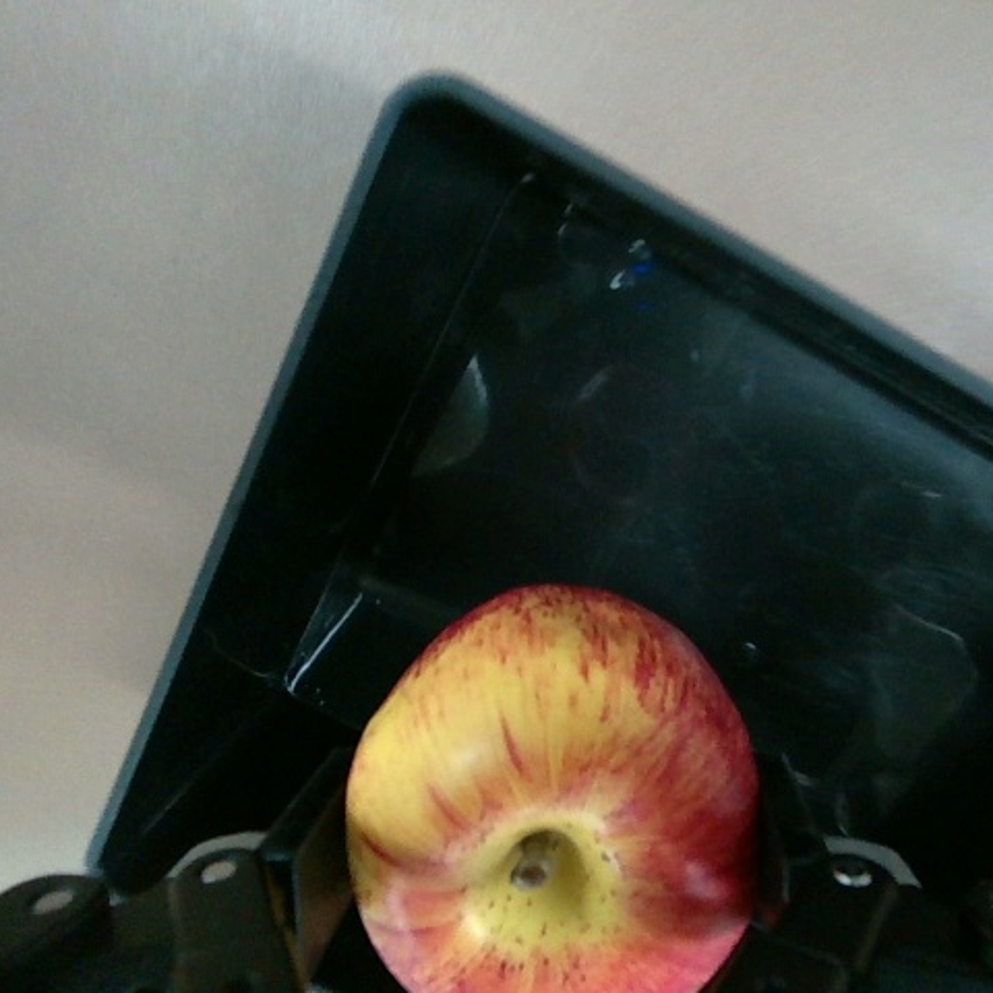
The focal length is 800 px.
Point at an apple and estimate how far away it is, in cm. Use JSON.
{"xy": [551, 795], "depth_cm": 11.8}
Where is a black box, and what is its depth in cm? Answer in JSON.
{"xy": [768, 476], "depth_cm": 27.6}
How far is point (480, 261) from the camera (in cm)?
26.2
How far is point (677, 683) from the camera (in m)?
0.130
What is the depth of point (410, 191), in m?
0.185
